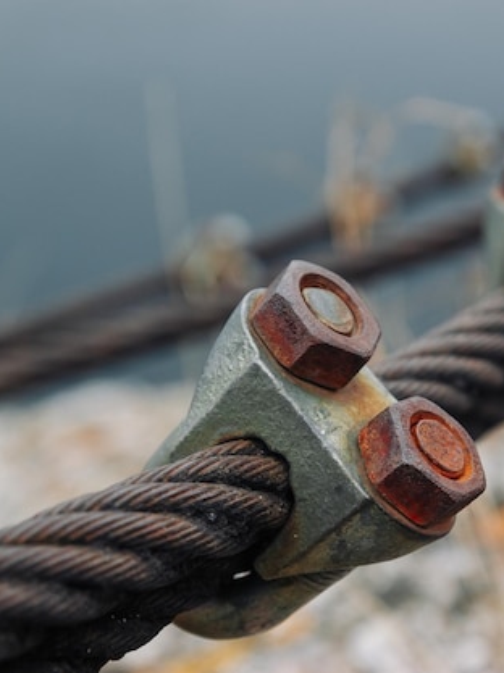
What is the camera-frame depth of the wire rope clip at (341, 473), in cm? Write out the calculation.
Opposite edges: (178, 627), (448, 414)
Actual span parallel to the image plane ≈ 6.1 cm
Apparent span = √((448 − 178)² + (627 − 414)²) = 344 px
Focal length ≈ 2380 px
Distance from the camera = focal length × actual span ÷ apparent span = 2380 × 6.1 ÷ 344 = 42.2 cm
